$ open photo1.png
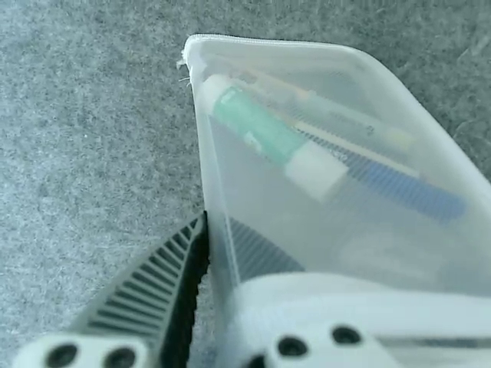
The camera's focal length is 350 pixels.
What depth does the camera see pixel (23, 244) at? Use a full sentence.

The depth at pixel (23, 244) is 252 mm.

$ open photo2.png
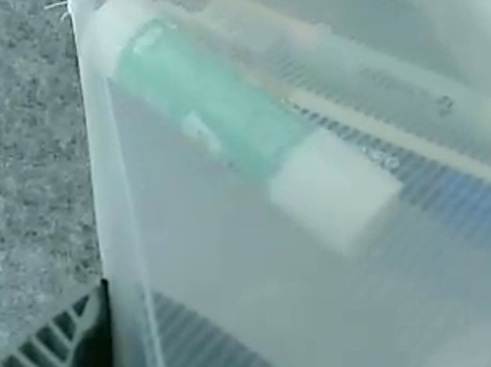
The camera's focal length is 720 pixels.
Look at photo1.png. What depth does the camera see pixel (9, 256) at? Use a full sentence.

In camera coordinates, pixel (9, 256) has a depth of 252 mm.

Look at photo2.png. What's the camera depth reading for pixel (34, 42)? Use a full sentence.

The estimated depth of pixel (34, 42) from the camera is 251 mm.

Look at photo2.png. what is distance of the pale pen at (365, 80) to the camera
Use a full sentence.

The pale pen at (365, 80) sits 244 mm from the camera.

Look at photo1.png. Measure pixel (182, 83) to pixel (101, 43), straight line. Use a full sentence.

Between pixel (182, 83) and pixel (101, 43), the distance is 61 mm.

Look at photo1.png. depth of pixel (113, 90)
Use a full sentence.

The depth at pixel (113, 90) is 248 mm.

